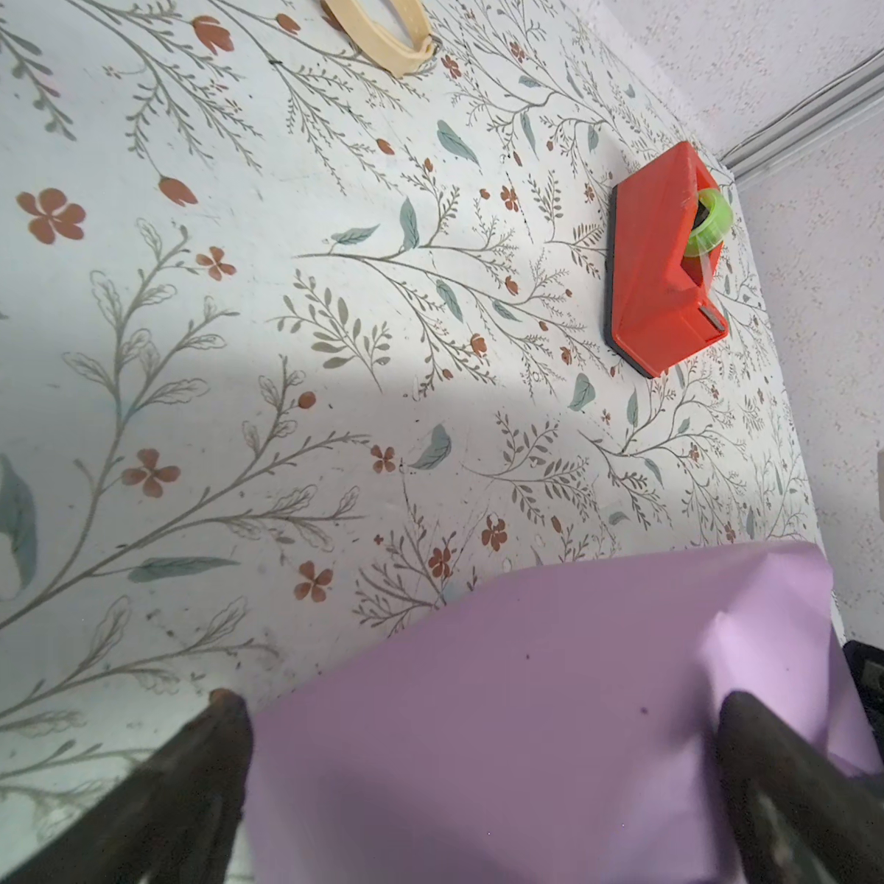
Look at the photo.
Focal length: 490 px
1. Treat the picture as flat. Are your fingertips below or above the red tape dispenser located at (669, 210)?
The fingertips appear below the red tape dispenser located at (669, 210) in the picture.
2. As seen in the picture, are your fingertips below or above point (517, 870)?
The fingertips appear above point (517, 870) in the picture.
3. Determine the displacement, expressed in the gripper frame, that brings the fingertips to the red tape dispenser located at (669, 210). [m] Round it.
0.14 metres right, 0.07 metres up and 0.33 metres forward, relative to the hand.
